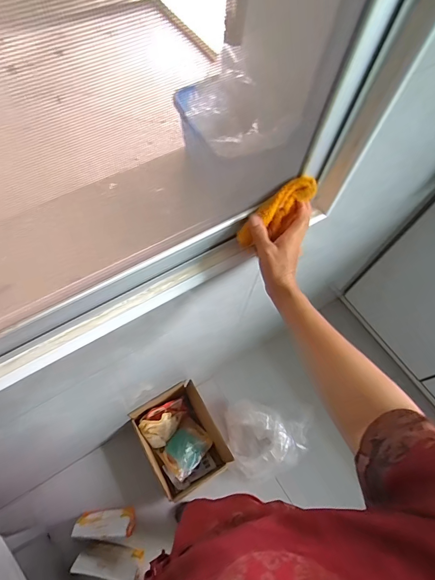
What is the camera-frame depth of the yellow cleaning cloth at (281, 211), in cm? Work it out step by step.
Edges: (309, 176), (244, 247)
Real size across the line of sight ≈ 14.9 cm
Apparent size = sqrt((309 - 244)^2 + (247 - 176)^2) = 96 px
Focal length ≈ 340 px
Distance = focal length * real size / apparent size = 340 * 14.9 / 96 = 52.8 cm
